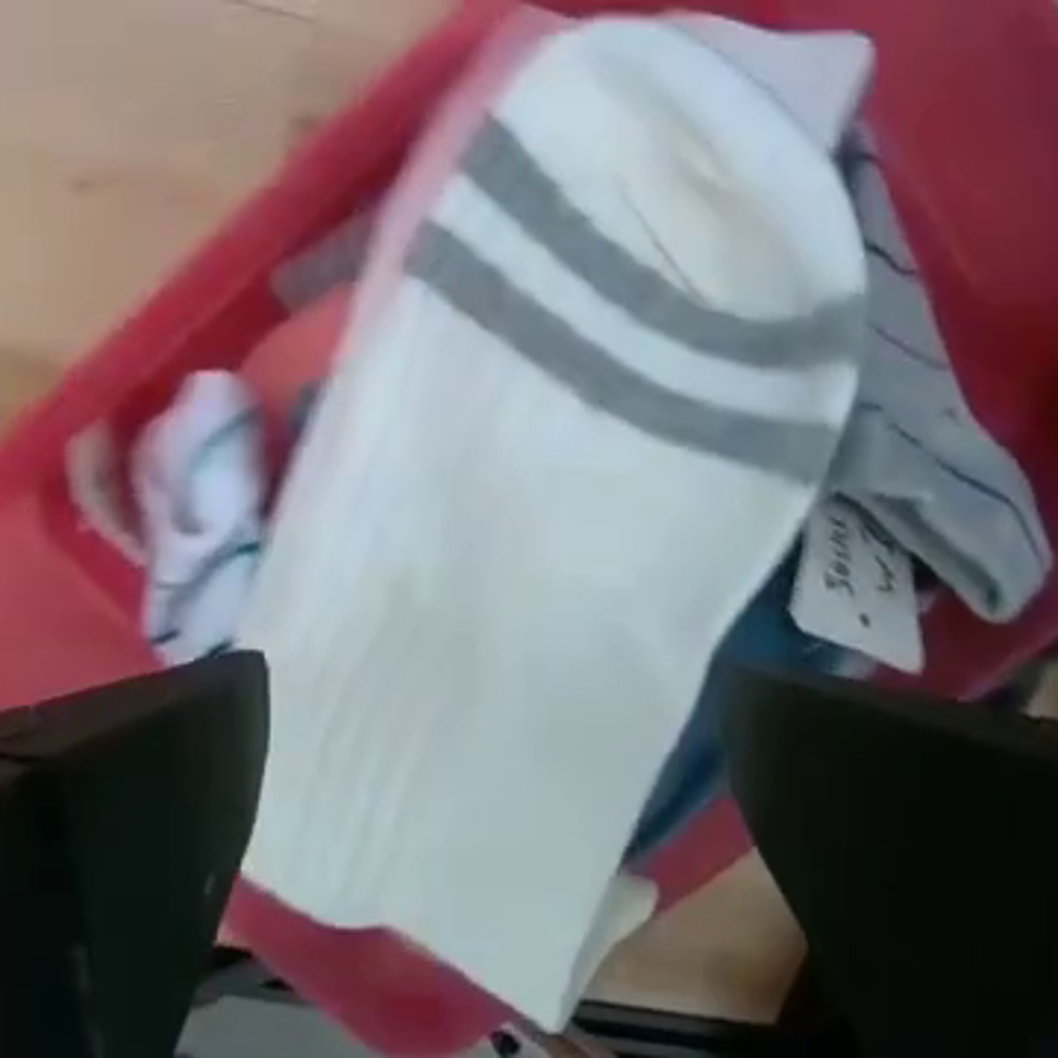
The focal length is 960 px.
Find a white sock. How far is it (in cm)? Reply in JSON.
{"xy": [565, 456], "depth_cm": 17.9}
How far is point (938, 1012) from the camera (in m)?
0.073
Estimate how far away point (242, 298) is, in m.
0.240
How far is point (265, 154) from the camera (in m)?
0.234
